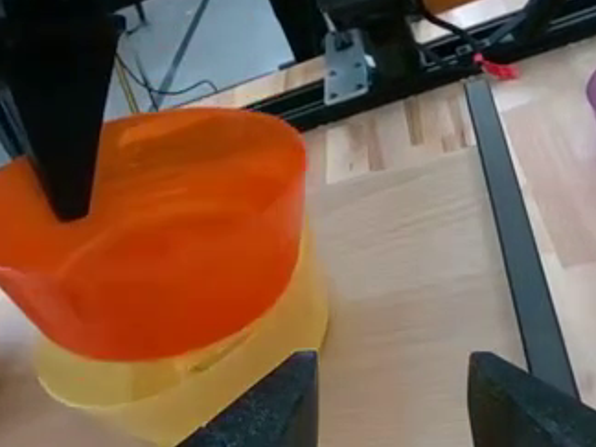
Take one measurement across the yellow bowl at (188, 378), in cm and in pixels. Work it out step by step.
True size ≈ 10.1 cm
Opposite edges: (70, 406), (326, 298)
Size in pixels = √((326 - 70)² + (406 - 298)²) = 278 px
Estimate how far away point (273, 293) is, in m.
0.201
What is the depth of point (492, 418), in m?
0.091
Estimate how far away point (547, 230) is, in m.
0.445
